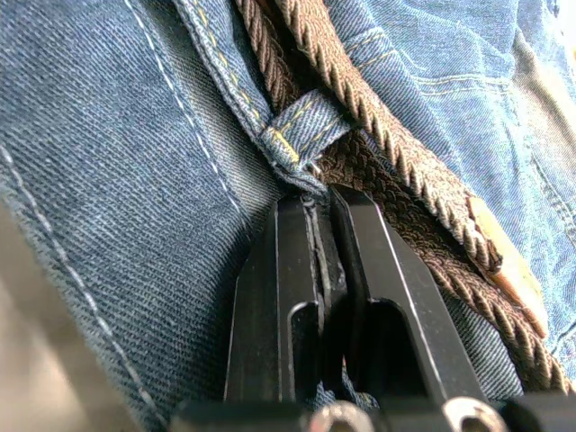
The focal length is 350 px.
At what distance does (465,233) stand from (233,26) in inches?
2.97

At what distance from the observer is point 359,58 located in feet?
0.357

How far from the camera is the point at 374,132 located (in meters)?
0.085

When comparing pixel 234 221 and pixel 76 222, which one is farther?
pixel 234 221

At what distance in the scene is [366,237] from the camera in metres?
0.069

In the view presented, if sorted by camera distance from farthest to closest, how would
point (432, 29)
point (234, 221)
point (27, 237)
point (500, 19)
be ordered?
point (500, 19) > point (432, 29) > point (234, 221) > point (27, 237)

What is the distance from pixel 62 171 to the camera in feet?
0.216

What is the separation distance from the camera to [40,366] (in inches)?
2.57

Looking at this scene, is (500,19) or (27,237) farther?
(500,19)

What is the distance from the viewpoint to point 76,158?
0.068 meters

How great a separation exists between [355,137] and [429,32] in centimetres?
8.5

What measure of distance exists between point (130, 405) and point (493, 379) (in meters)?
0.082

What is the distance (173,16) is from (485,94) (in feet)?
0.454

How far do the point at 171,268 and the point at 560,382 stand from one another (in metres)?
0.082

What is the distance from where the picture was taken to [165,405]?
0.066m

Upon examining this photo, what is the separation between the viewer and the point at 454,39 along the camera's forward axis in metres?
0.156

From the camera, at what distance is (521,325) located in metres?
0.076

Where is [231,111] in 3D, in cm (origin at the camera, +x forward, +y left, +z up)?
(9.1, 1.5, 2.5)

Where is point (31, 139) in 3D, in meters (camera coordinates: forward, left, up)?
(0.064, 0.047, 0.013)

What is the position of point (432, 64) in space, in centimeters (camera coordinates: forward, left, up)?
(14.3, -5.8, 5.8)

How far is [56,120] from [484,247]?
0.305ft

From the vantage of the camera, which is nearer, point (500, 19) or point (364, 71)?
point (364, 71)

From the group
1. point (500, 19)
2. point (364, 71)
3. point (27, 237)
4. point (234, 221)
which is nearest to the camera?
point (27, 237)
